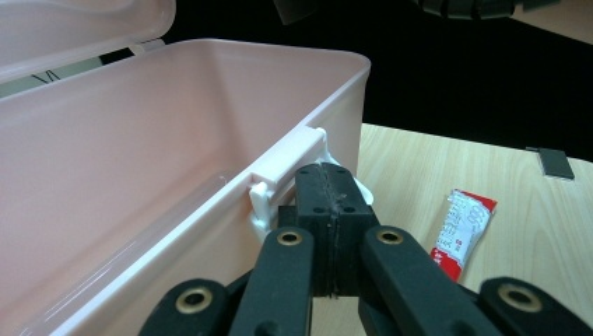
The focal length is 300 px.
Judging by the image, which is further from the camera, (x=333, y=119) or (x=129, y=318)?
(x=333, y=119)

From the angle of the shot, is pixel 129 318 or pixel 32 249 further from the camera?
pixel 32 249

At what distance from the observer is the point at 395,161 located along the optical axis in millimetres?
312

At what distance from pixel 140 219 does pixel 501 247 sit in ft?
0.912

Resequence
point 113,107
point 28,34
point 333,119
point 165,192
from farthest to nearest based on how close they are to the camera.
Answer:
point 165,192
point 113,107
point 28,34
point 333,119

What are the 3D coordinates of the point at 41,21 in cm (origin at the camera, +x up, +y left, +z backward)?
(8.5, 14.9, -17.6)

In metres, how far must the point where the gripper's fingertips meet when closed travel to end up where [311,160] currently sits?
0.017

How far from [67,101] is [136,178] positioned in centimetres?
7.2

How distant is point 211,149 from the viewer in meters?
0.287

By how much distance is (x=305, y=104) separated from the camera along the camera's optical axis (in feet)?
0.720

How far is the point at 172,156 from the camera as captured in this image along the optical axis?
0.258 m

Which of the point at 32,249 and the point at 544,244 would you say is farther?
the point at 544,244

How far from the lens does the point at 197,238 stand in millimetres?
72

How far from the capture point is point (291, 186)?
0.302 ft

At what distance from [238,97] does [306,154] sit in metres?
0.174

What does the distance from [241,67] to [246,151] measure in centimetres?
8.2

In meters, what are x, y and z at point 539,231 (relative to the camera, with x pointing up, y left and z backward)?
(-0.048, -0.185, -0.229)

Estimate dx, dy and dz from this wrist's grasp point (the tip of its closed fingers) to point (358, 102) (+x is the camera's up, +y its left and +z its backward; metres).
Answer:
(0.044, -0.025, -0.056)

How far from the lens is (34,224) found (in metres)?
0.184

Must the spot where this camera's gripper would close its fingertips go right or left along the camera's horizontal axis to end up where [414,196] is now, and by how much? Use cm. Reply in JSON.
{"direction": "right", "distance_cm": 9.5}

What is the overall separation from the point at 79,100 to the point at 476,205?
291 mm

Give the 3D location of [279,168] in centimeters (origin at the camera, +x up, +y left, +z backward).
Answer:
(0.0, 0.5, -8.4)

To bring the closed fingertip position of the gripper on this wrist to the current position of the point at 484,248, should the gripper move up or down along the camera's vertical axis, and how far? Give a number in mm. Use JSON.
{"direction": "down", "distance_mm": 51}

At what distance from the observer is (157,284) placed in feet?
0.213

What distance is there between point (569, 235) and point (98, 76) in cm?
35.0

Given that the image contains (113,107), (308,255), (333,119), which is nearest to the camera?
(308,255)

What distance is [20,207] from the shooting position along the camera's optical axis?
0.176 m
